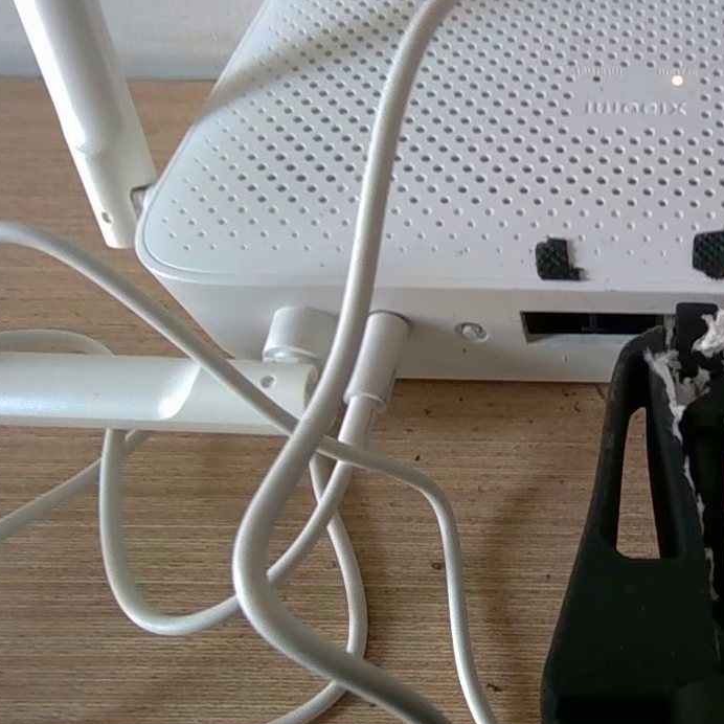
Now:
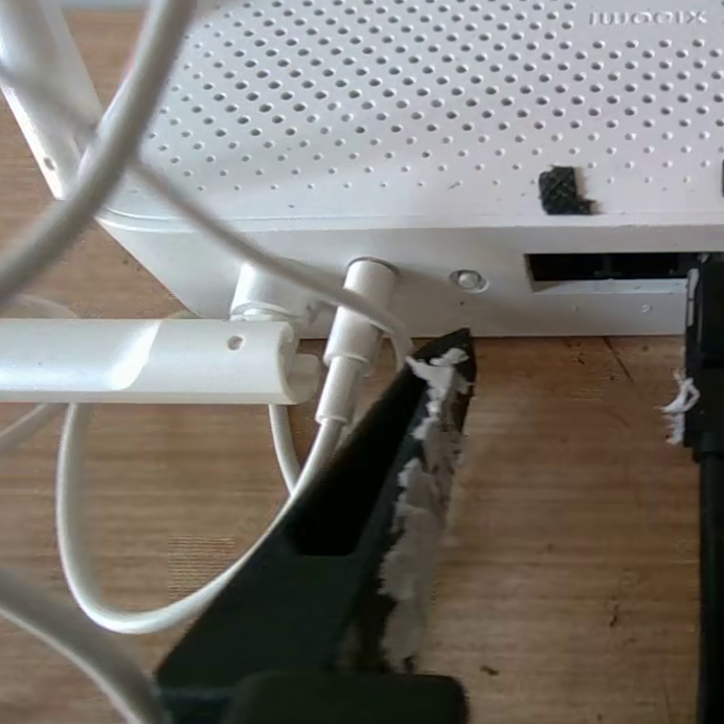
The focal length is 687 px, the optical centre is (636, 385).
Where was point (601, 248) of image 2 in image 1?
[587, 308]
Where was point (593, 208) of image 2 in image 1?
[581, 275]
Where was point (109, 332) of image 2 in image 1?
[156, 368]
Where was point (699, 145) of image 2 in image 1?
[674, 223]
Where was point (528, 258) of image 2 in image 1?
[524, 315]
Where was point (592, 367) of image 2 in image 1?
[578, 410]
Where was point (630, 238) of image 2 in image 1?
[613, 300]
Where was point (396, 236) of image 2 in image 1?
[409, 293]
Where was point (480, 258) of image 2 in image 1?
[482, 314]
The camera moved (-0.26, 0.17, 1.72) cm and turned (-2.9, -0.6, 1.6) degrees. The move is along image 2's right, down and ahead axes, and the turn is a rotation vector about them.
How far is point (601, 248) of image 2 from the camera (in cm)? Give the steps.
In image 1: (587, 308)
Lens distortion: small
With the camera's turn undone = (587, 308) rotated by (2.9, 0.6, -1.6) degrees = (591, 274)
Parallax in y = 274 - 248 = 26 px
Pixels from centre = 274 - 385 = -111 px
Depth = (focal length * move down - pixels from centre * move ahead) / parallax = (687 * 0.17 - (-111) * 1.72) / 26 = (116.79 - (-190.92)) / 26 = 307.71 / 26 = 11.8 cm
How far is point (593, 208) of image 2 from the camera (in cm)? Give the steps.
In image 1: (581, 275)
Lens distortion: small
With the camera's turn undone = (581, 275) rotated by (2.9, 0.6, -1.6) degrees = (584, 241)
Parallax in y = 241 - 208 = 33 px
Pixels from centre = 241 - 385 = -144 px
Depth = (focal length * move down - pixels from centre * move ahead) / parallax = (687 * 0.17 - (-144) * 1.72) / 33 = (116.79 - (-247.68)) / 33 = 364.47 / 33 = 11.0 cm
